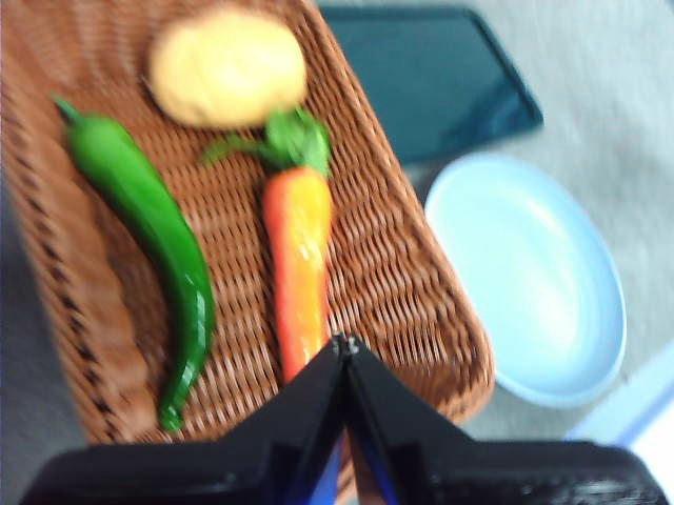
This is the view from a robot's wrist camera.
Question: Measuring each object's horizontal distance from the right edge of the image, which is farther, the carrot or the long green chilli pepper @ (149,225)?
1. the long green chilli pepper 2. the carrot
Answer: 1

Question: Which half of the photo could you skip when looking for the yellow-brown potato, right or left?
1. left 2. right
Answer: 2

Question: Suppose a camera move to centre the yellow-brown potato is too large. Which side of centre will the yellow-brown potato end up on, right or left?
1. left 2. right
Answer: 2

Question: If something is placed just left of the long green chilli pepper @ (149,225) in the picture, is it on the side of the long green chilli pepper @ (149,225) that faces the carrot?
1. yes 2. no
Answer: 2

